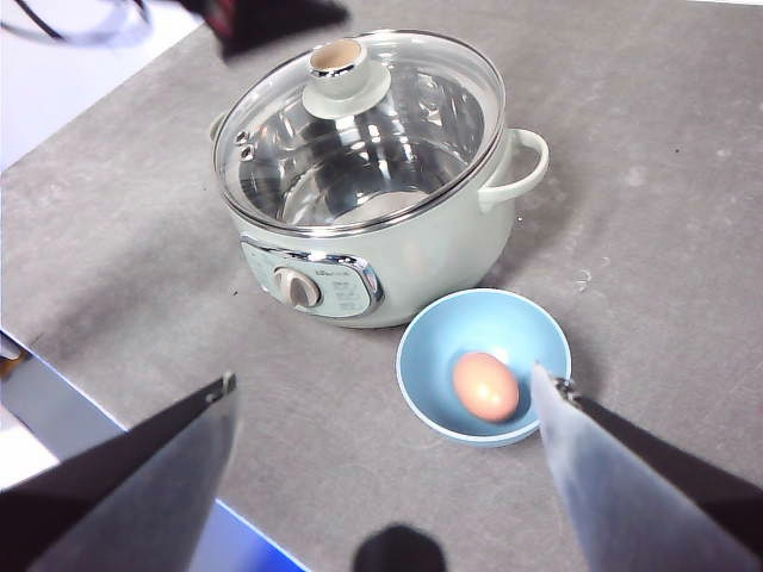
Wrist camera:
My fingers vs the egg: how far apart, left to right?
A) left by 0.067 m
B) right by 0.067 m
B
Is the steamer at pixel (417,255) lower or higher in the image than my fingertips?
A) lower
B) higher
B
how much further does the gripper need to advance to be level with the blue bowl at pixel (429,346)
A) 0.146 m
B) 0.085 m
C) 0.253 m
C
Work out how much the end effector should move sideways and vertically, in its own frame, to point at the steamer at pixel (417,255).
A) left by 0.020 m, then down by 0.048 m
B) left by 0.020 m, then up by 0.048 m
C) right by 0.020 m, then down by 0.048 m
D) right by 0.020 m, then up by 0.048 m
C
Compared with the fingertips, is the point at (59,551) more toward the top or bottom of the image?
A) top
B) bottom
B
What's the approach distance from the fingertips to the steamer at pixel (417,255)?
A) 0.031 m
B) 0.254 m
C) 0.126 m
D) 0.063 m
B
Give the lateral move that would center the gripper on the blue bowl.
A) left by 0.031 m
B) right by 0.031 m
B
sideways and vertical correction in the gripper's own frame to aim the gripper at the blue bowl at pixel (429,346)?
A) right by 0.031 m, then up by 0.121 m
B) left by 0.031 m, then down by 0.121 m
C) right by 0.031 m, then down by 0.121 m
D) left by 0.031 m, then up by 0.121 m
C
